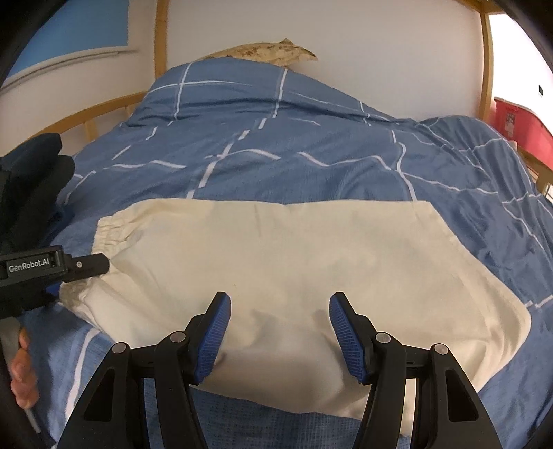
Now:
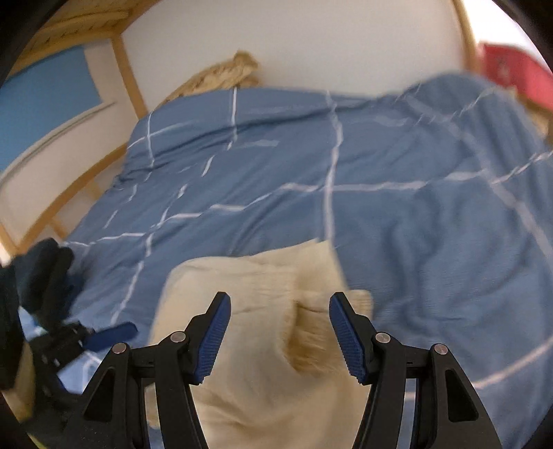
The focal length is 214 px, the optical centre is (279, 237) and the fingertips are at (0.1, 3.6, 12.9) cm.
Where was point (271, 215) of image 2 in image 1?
[364, 176]
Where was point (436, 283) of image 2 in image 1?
[493, 248]
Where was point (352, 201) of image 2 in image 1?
[423, 185]
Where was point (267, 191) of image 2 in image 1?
[351, 157]
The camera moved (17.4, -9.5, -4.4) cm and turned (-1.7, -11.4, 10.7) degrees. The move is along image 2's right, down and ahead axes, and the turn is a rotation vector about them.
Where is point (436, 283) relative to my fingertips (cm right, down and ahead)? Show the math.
Same point in image 1: (493, 248)
Lens distortion: too large to triangulate
Depth ≈ 16.2 cm
Right of the camera ≈ 15.1 cm
Down from the camera ≈ 4.4 cm
From the fingertips = (right, down, depth) − fingertips = (15.1, 4.4, 16.2) − (0.1, 3.6, 12.9) = (15.0, 0.8, 3.3) cm
If I closed now, would that point be between the fingertips? no
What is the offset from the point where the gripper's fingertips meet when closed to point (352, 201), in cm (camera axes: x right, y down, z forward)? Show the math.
Same point in image 1: (423, 185)
Lens distortion: too large to triangulate
Depth ≈ 28.9 cm
Right of the camera ≈ 10.3 cm
Down from the camera ≈ -5.1 cm
From the fingertips = (right, down, depth) − fingertips = (10.3, -5.1, 28.9) − (0.1, 3.6, 12.9) = (10.2, -8.7, 16.0) cm
If I closed now, would that point be between the fingertips? no
